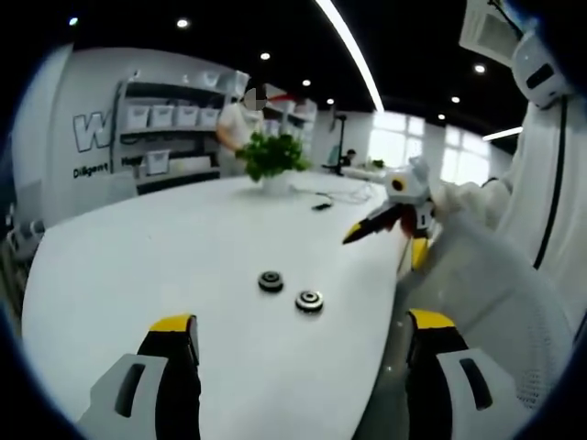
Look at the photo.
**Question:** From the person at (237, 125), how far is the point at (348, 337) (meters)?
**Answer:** 1.73 meters.

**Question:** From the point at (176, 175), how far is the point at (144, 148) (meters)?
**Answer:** 0.68 meters.

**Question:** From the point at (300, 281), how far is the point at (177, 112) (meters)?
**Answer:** 2.29 meters.

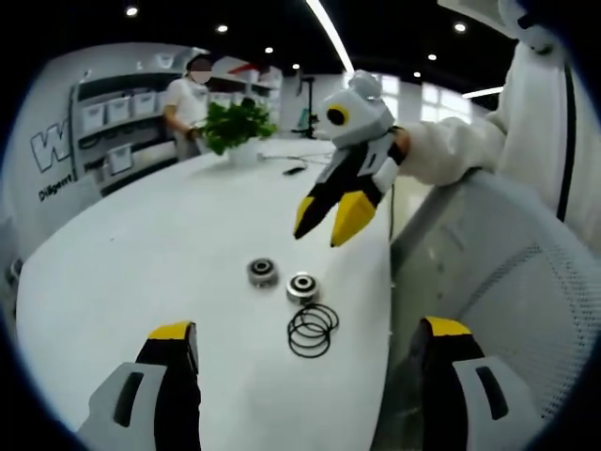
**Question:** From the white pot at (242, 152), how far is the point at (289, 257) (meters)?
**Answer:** 0.67 meters.

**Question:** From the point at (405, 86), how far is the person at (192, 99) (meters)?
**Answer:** 4.90 meters.

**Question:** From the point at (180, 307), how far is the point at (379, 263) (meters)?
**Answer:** 0.30 meters.

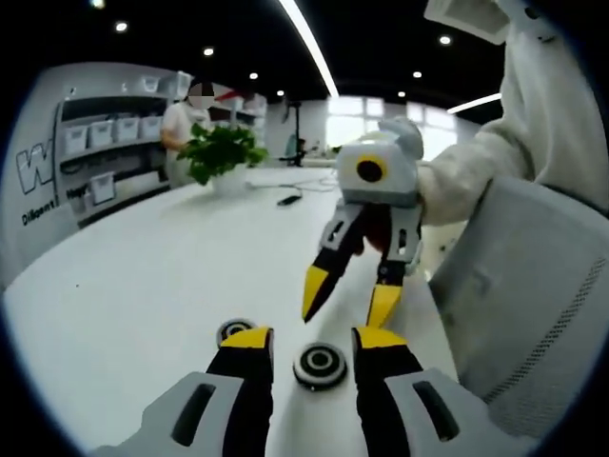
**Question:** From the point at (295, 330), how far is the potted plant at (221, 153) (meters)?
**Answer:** 0.66 meters.

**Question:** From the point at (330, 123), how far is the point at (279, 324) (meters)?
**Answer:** 5.30 meters.

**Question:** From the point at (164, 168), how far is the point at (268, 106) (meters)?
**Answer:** 3.54 meters.

